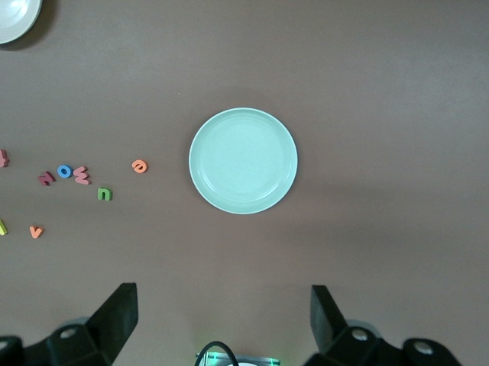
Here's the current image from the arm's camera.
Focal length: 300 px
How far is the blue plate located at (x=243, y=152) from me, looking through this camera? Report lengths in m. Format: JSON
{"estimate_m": 0.557}

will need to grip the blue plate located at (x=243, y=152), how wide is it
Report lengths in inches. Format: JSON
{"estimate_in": 7.8}

